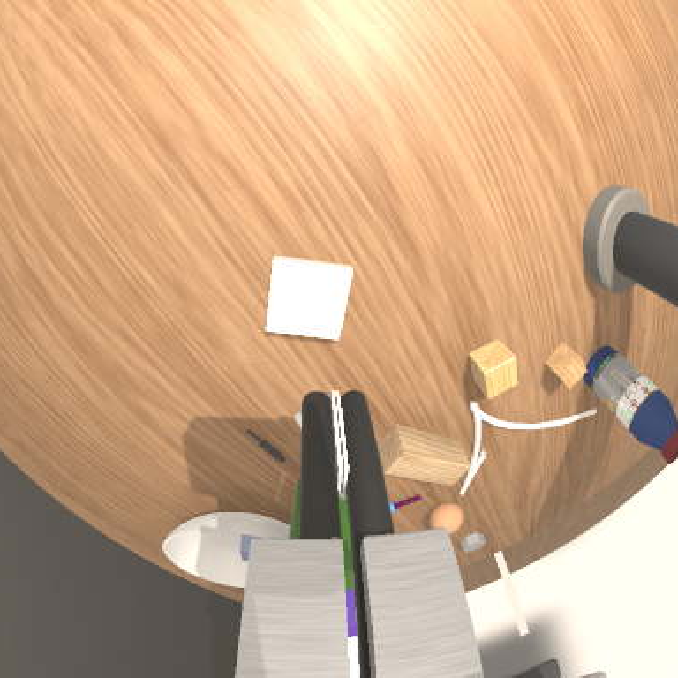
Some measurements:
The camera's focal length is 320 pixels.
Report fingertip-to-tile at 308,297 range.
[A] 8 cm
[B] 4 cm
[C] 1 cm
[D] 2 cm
A
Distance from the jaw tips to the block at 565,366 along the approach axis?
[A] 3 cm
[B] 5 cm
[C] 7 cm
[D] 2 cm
C
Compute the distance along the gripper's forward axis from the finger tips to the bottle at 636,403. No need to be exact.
2 cm
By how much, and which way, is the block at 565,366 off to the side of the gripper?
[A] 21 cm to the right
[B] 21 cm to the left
A
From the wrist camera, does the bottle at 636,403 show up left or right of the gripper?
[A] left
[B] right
B
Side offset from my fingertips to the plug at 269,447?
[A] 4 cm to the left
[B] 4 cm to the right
A
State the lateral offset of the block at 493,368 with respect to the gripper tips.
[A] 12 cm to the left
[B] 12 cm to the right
B
